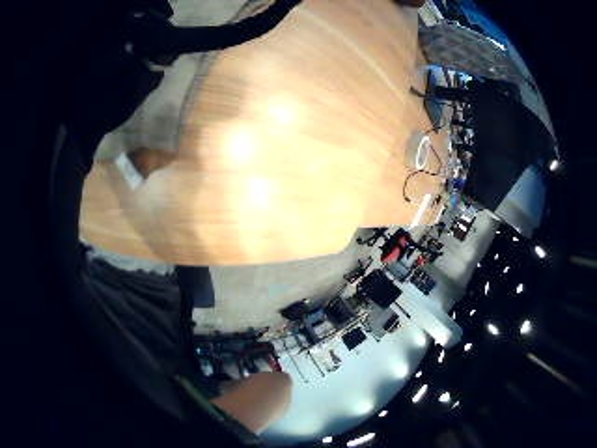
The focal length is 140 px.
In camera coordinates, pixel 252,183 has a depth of 5.7 inches.
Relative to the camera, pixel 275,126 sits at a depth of 5.0 inches.
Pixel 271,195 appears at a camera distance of 6.3 inches.
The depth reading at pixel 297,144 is 5.8 inches.
